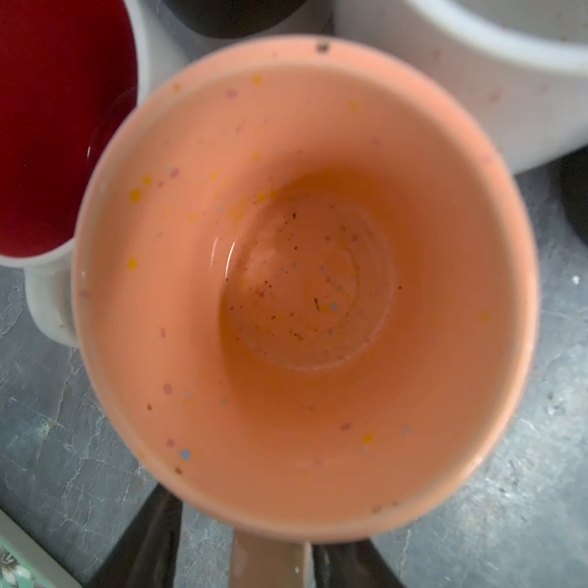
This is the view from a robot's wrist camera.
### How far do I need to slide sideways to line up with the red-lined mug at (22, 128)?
left 0.080 meters

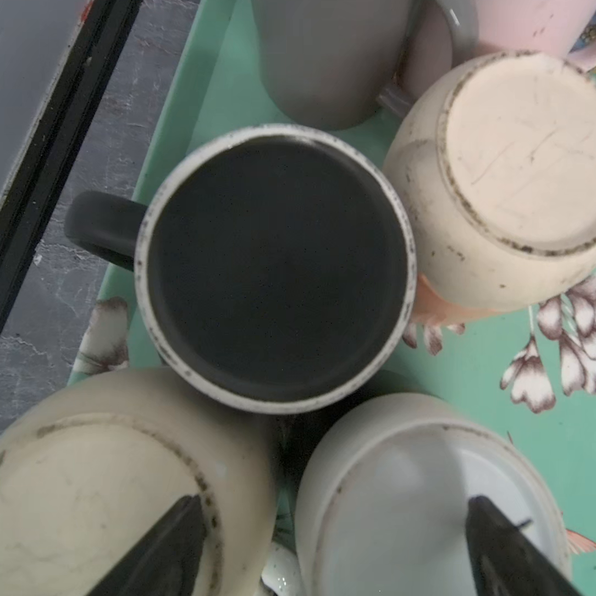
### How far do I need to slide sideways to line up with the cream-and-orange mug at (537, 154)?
right 0.068 meters

